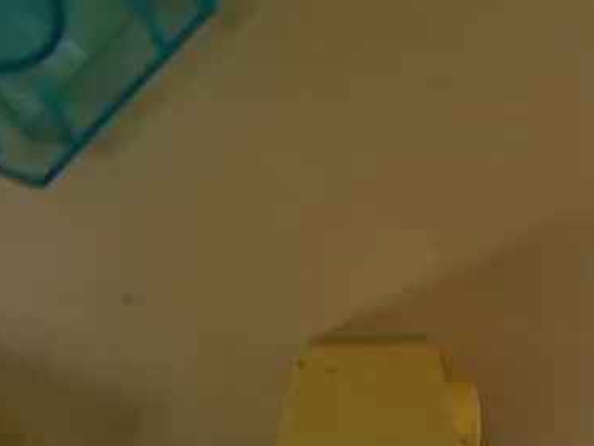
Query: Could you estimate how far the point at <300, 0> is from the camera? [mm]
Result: 79
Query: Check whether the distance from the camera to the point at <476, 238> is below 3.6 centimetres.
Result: No.
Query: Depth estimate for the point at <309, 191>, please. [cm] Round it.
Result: 8
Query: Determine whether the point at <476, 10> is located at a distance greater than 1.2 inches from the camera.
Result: Yes.
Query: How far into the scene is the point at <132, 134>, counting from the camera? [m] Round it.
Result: 0.09
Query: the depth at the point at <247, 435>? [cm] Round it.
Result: 9
